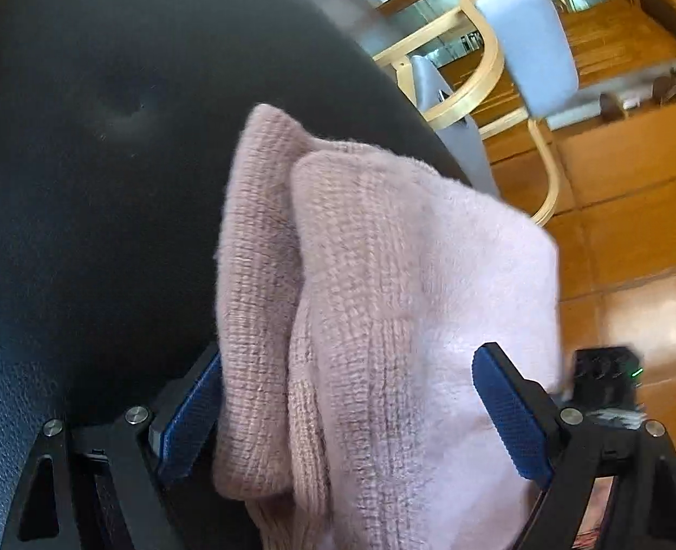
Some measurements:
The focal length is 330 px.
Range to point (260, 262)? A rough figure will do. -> 102mm
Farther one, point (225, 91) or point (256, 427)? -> point (225, 91)
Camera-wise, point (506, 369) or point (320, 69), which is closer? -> point (506, 369)
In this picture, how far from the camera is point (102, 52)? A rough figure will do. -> 84mm
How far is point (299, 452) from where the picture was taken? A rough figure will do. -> 92mm
